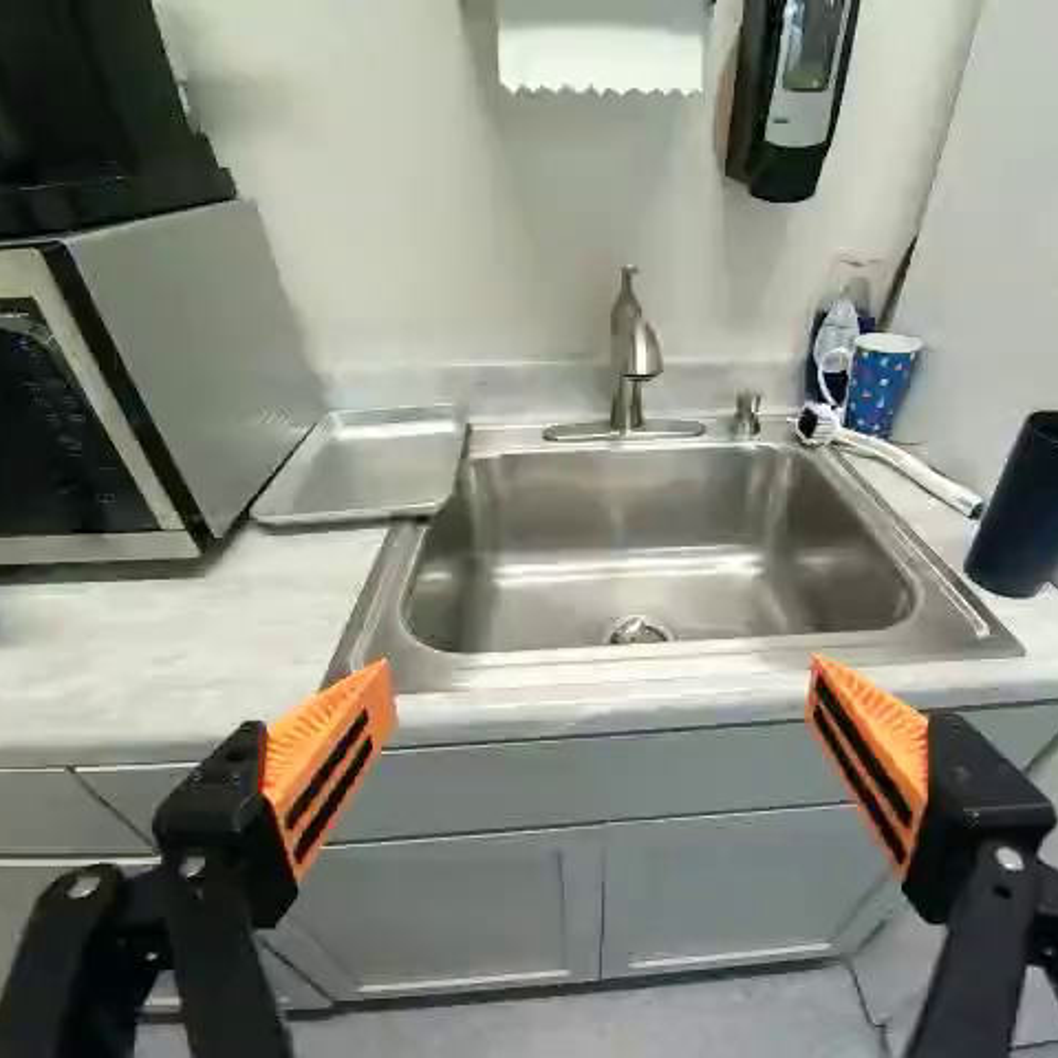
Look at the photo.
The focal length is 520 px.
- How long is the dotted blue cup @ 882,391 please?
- Roughly 13.6 cm at its longest.
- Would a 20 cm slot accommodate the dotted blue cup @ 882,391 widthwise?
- Yes.
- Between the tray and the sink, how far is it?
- About 44.6 cm apart.
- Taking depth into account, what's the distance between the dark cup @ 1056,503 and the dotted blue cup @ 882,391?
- Just about 33.3 cm.
